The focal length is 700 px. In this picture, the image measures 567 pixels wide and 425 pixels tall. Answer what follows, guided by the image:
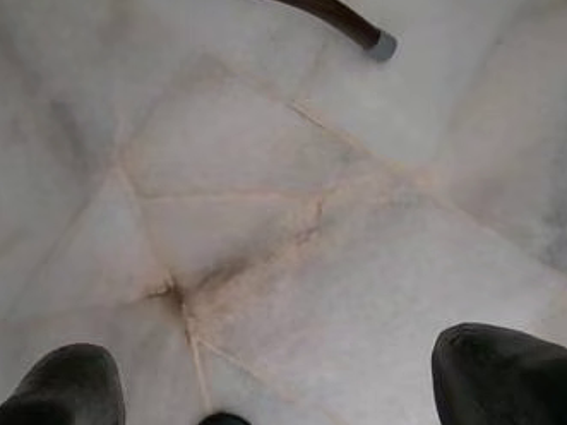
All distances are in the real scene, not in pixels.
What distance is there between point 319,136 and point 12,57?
311 millimetres

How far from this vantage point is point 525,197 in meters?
0.670

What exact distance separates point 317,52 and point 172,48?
14.1cm

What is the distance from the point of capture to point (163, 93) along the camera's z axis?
2.220 feet

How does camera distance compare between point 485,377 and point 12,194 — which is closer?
point 485,377

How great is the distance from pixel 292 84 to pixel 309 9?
0.089 metres

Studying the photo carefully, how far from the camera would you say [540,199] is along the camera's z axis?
67.0 cm

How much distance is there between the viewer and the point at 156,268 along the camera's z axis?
639 millimetres

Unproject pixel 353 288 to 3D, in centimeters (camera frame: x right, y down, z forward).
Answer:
(6.4, 7.2, 64.4)

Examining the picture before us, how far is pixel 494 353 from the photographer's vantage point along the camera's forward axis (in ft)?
0.285

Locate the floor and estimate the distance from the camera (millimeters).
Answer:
[352,191], 665 millimeters

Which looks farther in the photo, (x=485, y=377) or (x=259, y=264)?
(x=259, y=264)

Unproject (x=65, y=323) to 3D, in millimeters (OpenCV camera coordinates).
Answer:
(-202, 103, 622)

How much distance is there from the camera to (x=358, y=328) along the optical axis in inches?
25.05

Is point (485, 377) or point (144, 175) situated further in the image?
point (144, 175)

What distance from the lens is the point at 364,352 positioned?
631 mm

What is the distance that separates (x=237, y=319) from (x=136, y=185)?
6.28 inches

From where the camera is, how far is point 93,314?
62.5 centimetres
